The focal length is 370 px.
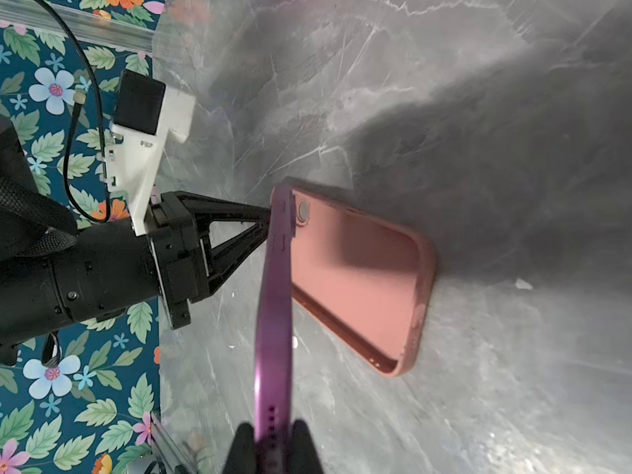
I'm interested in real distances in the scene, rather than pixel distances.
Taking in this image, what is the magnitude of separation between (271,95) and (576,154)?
0.234m

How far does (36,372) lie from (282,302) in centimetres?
77.0

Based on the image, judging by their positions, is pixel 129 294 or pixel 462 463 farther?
pixel 129 294

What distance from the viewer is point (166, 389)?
625mm

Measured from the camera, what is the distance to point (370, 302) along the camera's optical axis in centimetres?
22.3

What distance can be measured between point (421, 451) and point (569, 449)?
0.230 feet

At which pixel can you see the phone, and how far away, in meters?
[274,320], 0.078 meters

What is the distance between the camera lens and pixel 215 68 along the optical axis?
424mm

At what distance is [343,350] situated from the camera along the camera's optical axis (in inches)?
9.64

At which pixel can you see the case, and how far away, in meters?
(357, 274), 0.231 meters

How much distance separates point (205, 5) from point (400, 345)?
45.6cm

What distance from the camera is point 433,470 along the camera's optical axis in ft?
0.628

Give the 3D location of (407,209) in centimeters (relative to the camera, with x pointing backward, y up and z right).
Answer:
(-20.1, 1.4, 4.6)

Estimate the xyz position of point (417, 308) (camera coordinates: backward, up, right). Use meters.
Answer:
(-0.192, -0.033, 0.048)

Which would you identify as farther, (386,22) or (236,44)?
(236,44)

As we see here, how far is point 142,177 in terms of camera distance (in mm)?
216

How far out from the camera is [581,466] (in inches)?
5.64

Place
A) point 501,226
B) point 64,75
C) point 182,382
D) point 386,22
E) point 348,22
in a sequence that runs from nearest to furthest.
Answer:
1. point 501,226
2. point 386,22
3. point 348,22
4. point 182,382
5. point 64,75

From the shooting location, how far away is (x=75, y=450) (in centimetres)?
64.8
